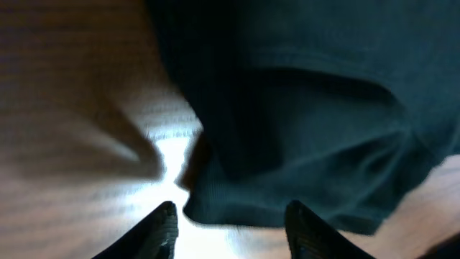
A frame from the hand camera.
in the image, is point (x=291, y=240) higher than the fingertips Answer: no
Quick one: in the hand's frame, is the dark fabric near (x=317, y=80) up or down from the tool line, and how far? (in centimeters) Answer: up 4.3
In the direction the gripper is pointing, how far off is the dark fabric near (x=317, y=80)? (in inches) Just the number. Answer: 1.7
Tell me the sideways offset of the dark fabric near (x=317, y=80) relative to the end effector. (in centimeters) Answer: right 4.3
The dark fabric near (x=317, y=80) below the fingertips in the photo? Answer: no
